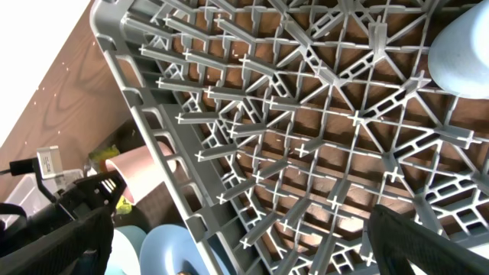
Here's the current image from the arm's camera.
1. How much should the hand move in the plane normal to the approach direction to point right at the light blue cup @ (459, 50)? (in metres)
You'd move 0.149 m right and 0.055 m up.
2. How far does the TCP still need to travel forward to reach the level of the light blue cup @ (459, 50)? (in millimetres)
108 mm in the pointing direction.
